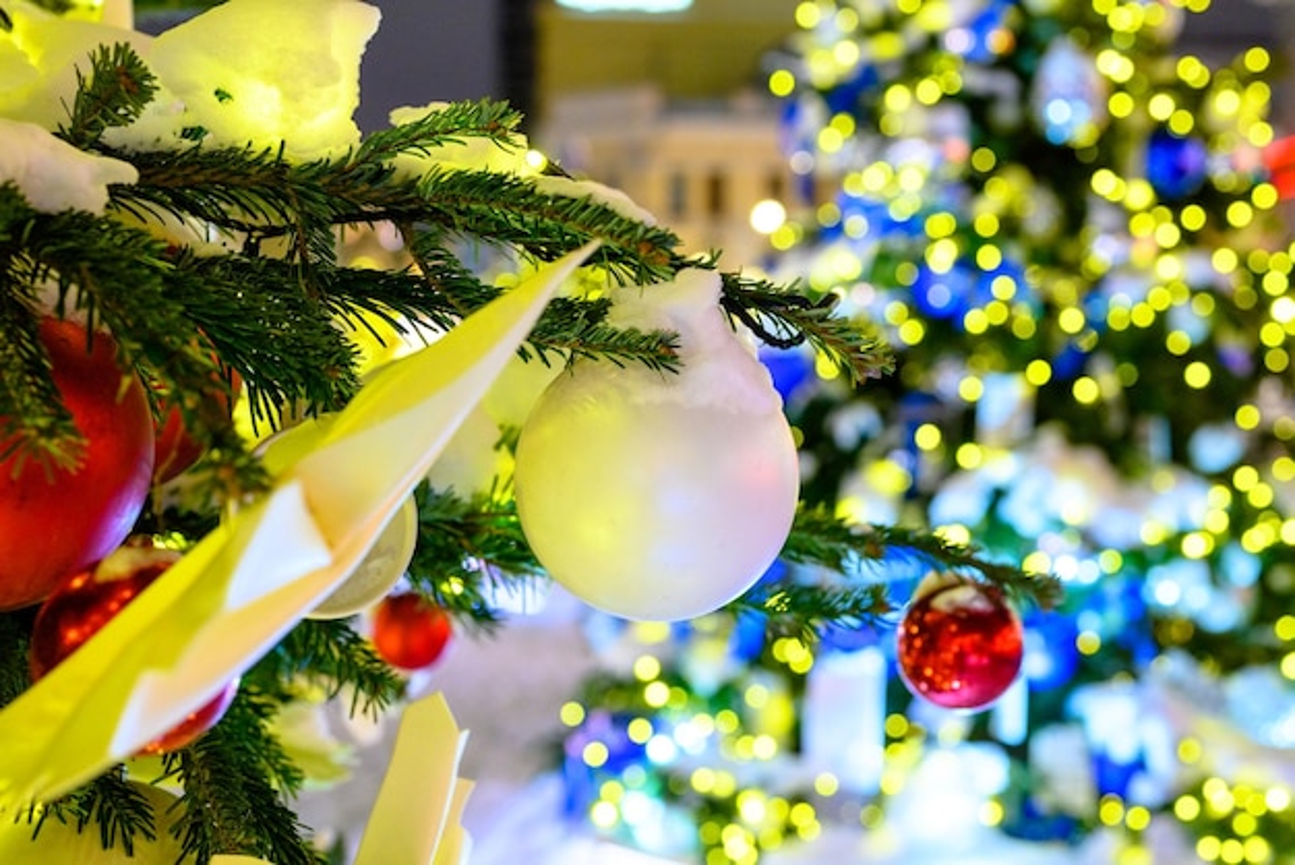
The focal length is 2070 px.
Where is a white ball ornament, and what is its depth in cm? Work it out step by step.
Pixel: (660, 464)
Edges: (623, 613), (706, 274)
Span in pixels = sqrt((706 - 623)**2 + (613 - 274)**2) = 349 px
Actual span ~ 9.8 cm
Depth = focal length * actual span / span in pixels = 2070 * 9.8 / 349 = 58.1 cm
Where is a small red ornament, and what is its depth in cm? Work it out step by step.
Pixel: (98, 611)
Edges: (71, 578), (203, 731)
Span in pixels = sqrt((203 - 71)**2 + (731 - 578)**2) = 202 px
Actual span ~ 5.6 cm
Depth = focal length * actual span / span in pixels = 2070 * 5.6 / 202 = 57.4 cm
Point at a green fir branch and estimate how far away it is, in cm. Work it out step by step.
Pixel: (905, 547)
Edges: (791, 532), (1060, 586)
Span in pixels = sqrt((1060 - 791)**2 + (586 - 532)**2) = 274 px
Actual span ~ 10.2 cm
Depth = focal length * actual span / span in pixels = 2070 * 10.2 / 274 = 77.1 cm
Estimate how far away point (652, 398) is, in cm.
58.1
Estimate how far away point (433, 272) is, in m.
0.616
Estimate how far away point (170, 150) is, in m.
0.608
